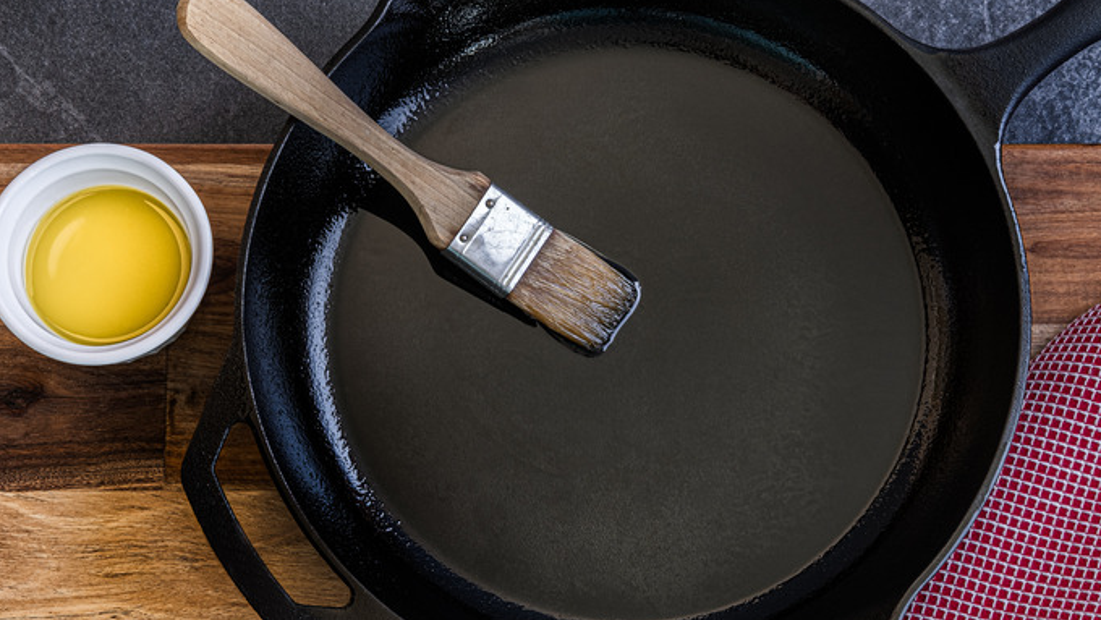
- How far off is point (562, 83) from the yellow olive oil in bowl at (106, 264)? No need to be exact. Say it as you would aloud.
- two hundred eight millimetres
- How far off is the pastry brush at (423, 182) from the white ceramic bowl at (52, 191)? No need to be exact. Say it as you would aloud.
- one hundred forty-eight millimetres
- How far off is point (180, 83) from point (465, 188)? No need to be exact. Say it as you would aloud.
- one hundred seventy-eight millimetres
